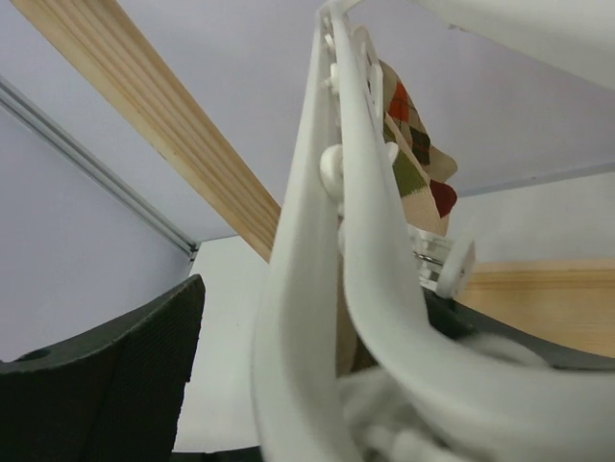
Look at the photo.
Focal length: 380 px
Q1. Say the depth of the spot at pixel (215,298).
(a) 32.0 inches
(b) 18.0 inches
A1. (a) 32.0 inches

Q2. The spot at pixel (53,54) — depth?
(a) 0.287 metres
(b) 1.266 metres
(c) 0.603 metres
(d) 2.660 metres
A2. (c) 0.603 metres

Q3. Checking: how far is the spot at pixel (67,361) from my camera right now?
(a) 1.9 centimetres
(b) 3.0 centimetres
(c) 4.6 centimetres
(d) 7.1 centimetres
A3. (d) 7.1 centimetres

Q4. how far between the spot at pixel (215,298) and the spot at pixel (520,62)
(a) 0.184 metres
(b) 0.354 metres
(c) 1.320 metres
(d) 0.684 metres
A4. (d) 0.684 metres

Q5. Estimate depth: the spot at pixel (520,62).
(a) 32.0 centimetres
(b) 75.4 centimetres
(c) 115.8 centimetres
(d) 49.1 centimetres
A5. (d) 49.1 centimetres

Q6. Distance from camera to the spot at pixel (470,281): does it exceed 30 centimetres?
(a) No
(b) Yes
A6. (b) Yes

